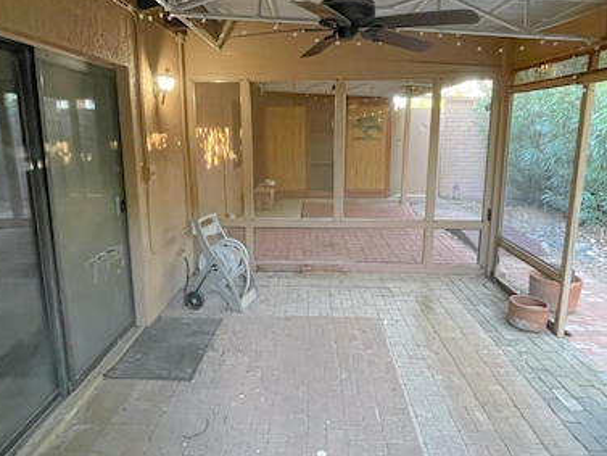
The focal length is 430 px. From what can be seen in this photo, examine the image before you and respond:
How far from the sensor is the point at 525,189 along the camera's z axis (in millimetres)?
4726

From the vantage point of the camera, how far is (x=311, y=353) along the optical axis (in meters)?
3.58

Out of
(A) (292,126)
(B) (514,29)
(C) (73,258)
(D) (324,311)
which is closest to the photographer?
(C) (73,258)

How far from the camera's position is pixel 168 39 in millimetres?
4533

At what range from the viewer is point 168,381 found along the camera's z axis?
127 inches

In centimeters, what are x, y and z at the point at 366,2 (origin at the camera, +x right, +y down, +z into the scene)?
(37, -132, 245)

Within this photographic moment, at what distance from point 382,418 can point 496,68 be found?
424 cm

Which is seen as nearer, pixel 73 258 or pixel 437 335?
pixel 73 258

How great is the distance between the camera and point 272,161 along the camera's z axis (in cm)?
626

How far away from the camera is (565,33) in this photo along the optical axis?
3941mm

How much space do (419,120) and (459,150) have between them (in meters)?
0.82

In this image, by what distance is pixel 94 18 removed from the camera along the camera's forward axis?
2967 mm

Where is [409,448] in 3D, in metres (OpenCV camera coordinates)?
(0.62, 1.27, 2.51)

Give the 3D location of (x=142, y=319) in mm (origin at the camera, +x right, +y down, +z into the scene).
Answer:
(-1494, 849, 4042)

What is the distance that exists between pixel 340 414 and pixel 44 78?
110 inches

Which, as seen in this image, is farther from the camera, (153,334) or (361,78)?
(361,78)

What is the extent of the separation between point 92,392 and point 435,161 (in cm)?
432

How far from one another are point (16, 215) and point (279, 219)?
3.35 metres

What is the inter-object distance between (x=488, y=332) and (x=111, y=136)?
374 centimetres

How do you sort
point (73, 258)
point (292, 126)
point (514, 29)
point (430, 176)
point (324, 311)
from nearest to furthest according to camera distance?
1. point (73, 258)
2. point (514, 29)
3. point (324, 311)
4. point (430, 176)
5. point (292, 126)

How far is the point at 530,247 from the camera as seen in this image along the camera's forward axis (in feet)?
15.2

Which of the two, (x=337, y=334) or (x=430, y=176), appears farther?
(x=430, y=176)

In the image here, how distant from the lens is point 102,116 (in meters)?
3.35
